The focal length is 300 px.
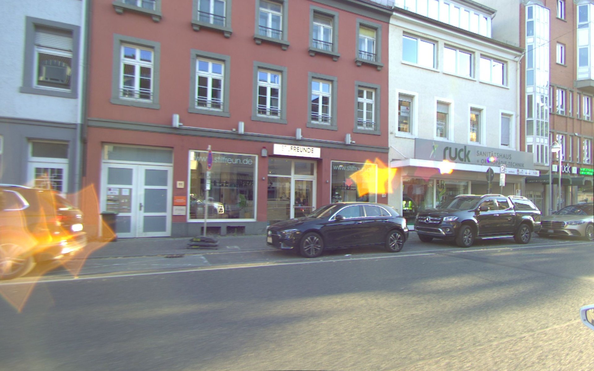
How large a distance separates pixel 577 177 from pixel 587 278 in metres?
19.0

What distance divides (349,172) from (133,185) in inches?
358

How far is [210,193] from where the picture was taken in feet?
39.6

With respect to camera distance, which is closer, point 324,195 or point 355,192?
point 324,195

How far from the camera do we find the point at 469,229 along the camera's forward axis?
410 inches

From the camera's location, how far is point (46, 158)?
939cm

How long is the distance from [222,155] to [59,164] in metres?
5.03

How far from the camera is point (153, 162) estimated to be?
10.7m

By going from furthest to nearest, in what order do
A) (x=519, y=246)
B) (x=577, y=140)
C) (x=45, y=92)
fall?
(x=577, y=140), (x=519, y=246), (x=45, y=92)

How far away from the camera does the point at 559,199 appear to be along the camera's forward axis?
64.7 ft

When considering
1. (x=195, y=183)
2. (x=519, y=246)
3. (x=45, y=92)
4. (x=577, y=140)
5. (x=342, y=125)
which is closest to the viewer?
(x=45, y=92)

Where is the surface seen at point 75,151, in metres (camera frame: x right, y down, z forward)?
(-7.00, -1.07, 9.50)

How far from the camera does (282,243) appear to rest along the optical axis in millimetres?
7673

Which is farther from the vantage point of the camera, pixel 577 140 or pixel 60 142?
pixel 577 140

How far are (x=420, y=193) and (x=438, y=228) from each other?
17.5ft

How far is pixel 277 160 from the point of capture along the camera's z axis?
12.7 m

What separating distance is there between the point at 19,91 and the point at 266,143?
7683 mm

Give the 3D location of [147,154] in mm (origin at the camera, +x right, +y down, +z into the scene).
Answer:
(-5324, -1123, 10657)

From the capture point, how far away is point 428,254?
29.8 feet

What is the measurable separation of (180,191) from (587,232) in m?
16.4

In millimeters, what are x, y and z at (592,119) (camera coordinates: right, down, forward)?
(20623, -4595, 21410)

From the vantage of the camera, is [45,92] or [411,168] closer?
[45,92]

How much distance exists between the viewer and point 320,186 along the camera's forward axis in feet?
42.5
